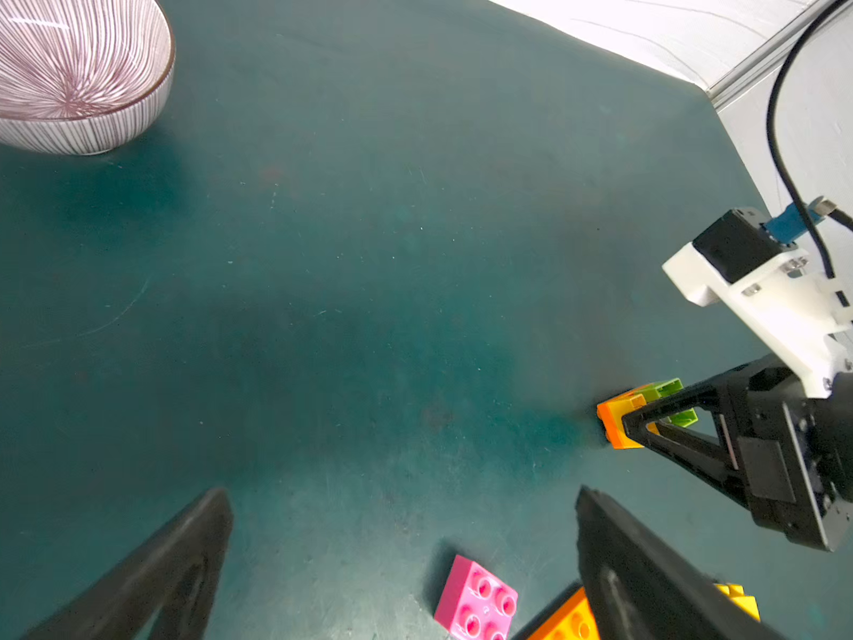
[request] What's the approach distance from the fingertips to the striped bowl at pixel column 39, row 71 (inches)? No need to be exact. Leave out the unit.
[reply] 7
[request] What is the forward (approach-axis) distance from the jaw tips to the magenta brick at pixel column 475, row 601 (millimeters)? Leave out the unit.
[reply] 38
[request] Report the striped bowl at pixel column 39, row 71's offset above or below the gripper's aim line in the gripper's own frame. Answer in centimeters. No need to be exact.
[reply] up by 11
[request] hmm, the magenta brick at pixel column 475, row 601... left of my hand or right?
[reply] right
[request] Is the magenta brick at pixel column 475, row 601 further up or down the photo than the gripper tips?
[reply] down
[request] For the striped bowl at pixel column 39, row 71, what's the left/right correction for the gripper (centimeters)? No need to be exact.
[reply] left by 21
